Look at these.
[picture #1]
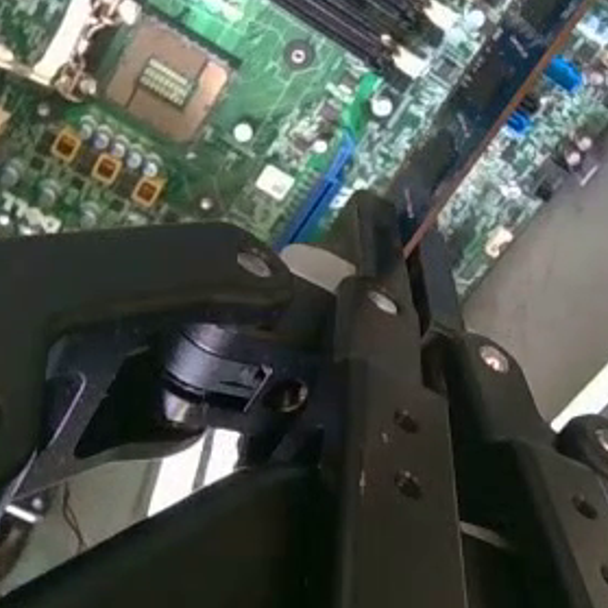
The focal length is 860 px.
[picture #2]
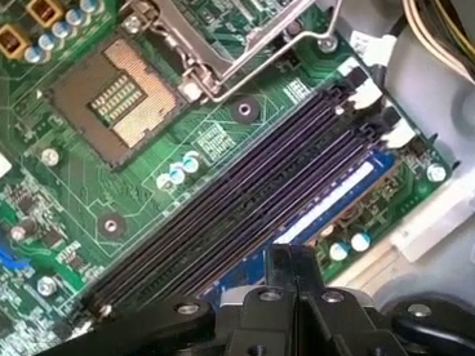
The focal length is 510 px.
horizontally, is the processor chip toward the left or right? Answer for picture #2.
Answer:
left
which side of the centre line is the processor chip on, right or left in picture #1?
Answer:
left
